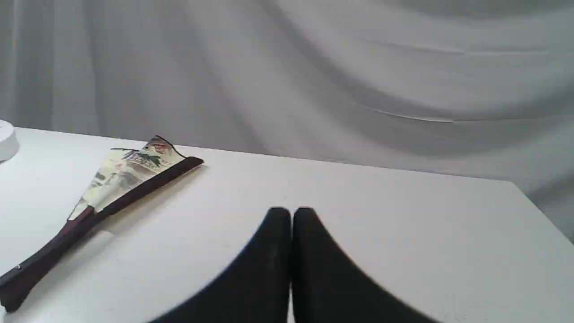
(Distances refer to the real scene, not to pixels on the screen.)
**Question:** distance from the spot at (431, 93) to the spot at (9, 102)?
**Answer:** 1.49 meters.

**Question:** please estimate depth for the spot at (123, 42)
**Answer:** 1.38 meters.

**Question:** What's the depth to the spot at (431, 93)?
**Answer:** 1.42 meters.

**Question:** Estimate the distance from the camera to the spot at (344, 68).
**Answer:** 1.40 meters.

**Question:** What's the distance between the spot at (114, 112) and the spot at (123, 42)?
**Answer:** 0.25 meters.

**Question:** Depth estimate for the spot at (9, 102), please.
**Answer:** 1.44 meters.

